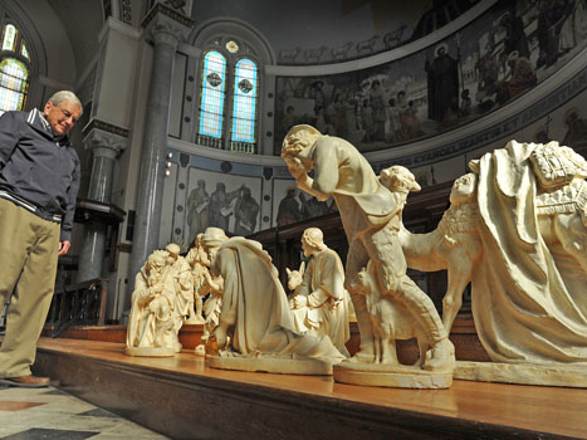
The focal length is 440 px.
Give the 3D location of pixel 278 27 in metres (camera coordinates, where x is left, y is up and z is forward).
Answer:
(0.57, 7.23, 16.57)

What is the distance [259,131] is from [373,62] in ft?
15.1

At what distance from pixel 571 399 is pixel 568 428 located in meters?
0.62

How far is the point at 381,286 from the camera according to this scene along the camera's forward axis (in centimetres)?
188

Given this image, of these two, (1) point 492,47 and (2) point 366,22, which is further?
(2) point 366,22

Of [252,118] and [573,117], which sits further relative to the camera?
[252,118]

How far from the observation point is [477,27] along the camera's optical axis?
13.0 meters

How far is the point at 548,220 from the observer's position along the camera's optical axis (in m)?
2.07

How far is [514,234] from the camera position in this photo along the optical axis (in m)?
2.02

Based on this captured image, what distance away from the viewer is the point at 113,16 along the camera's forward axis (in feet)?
45.3

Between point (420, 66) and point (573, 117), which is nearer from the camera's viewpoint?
point (573, 117)

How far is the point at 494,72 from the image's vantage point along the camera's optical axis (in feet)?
40.3

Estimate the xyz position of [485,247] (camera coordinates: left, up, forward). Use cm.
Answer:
(-91, -13, 211)

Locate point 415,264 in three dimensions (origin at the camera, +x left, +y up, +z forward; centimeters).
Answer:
(-61, -22, 221)

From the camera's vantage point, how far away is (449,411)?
1122 millimetres

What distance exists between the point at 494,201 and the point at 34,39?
21292 millimetres

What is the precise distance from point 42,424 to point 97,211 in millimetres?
10362

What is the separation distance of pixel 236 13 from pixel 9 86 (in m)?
9.65

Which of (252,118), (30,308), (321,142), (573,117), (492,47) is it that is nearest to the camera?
(321,142)

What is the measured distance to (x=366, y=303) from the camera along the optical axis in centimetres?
193

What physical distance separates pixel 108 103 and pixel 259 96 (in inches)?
205

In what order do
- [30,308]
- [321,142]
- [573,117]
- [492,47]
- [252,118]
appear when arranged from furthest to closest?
[252,118], [492,47], [573,117], [30,308], [321,142]

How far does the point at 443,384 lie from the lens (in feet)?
5.50
